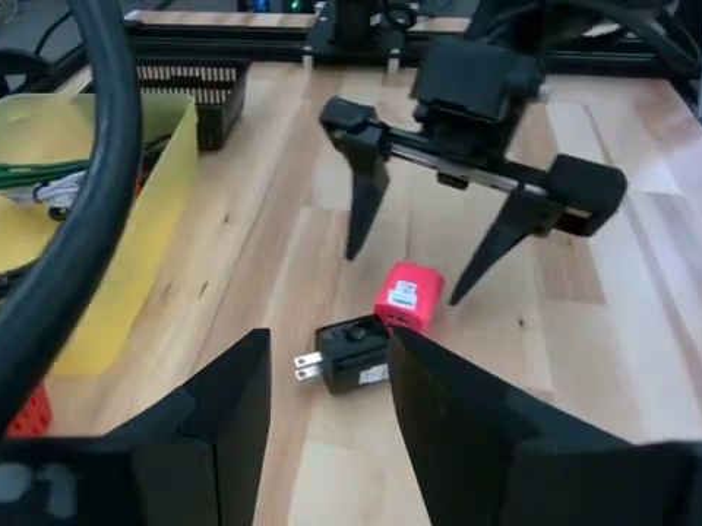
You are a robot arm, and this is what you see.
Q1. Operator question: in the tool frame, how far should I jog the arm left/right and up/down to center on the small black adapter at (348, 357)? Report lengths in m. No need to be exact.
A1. right: 0.02 metres; down: 0.08 metres

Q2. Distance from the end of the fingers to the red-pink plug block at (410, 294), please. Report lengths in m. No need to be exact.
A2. 0.18 metres

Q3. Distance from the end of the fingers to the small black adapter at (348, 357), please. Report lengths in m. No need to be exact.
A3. 0.15 metres

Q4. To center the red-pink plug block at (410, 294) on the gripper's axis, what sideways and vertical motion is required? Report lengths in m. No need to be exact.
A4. right: 0.06 metres; down: 0.06 metres

